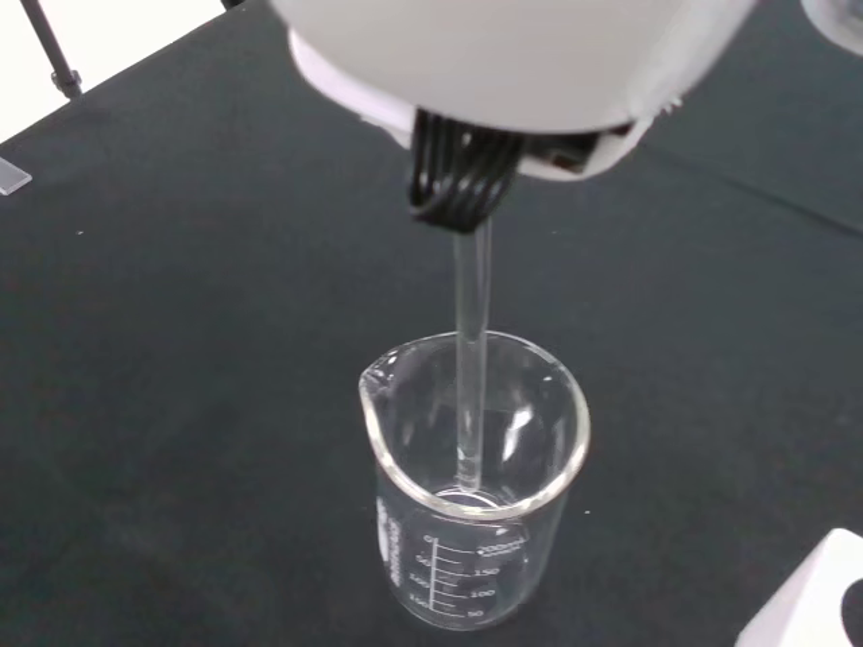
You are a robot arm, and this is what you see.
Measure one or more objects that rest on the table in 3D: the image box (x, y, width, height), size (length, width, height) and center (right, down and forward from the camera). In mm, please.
clear glass beaker: [360, 333, 229, 298]; [67, 65, 98]; [13, 59, 289] mm

